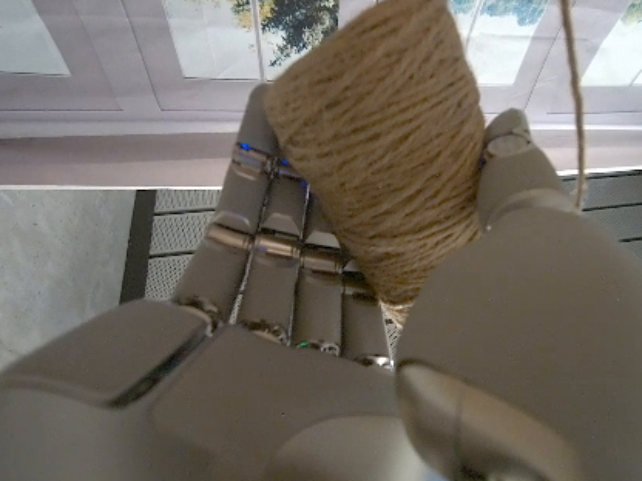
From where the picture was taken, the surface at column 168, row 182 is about 72.4 centimeters away.
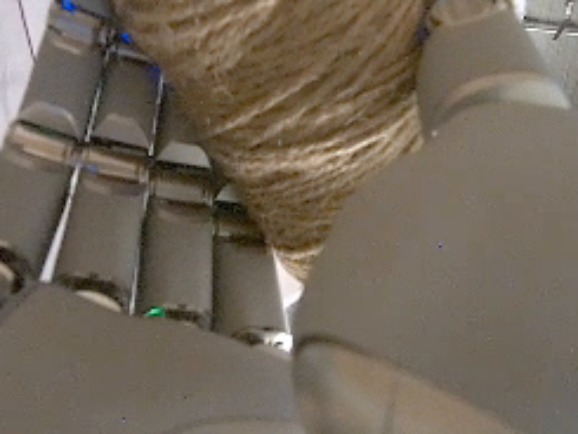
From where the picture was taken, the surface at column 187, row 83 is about 10.2 centimeters away.
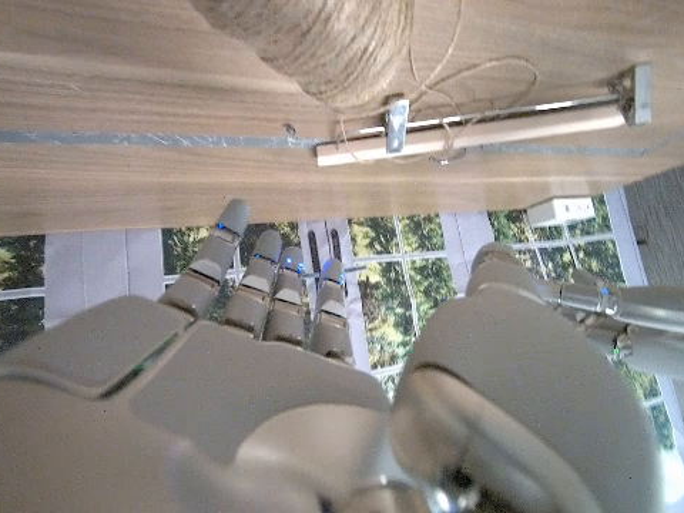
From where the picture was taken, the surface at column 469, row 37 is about 24.5 centimeters away.
